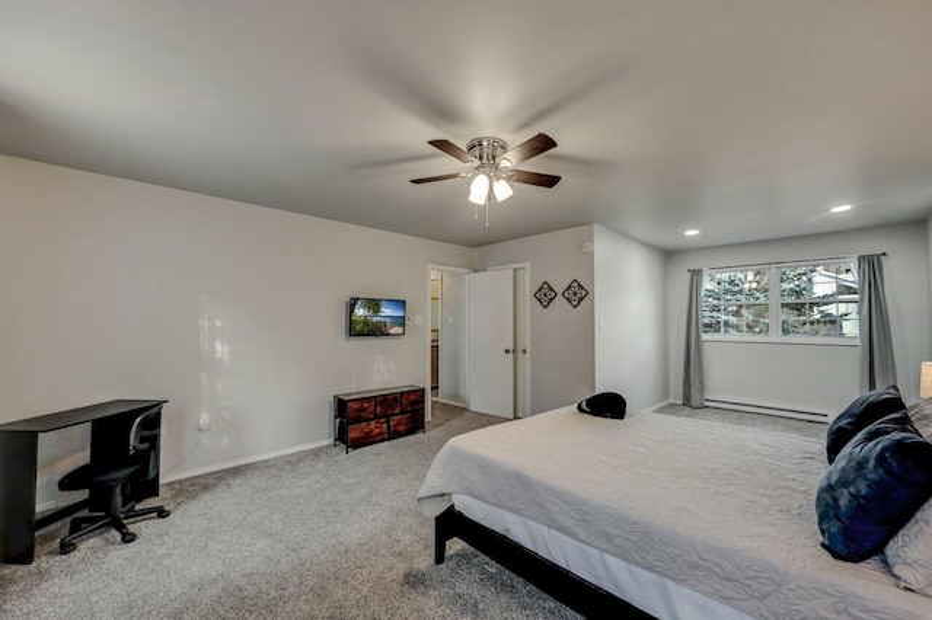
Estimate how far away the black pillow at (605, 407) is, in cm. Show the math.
Edge pixels: (576, 405), (626, 412)
Actual size ≈ 37.6 cm
Size in the image = sqrt((626 - 576)^2 + (412 - 405)^2) = 50 px
Focal length ≈ 380 px
Distance = focal length * actual size / size in the image = 380 * 37.6 / 50 = 285.8 cm
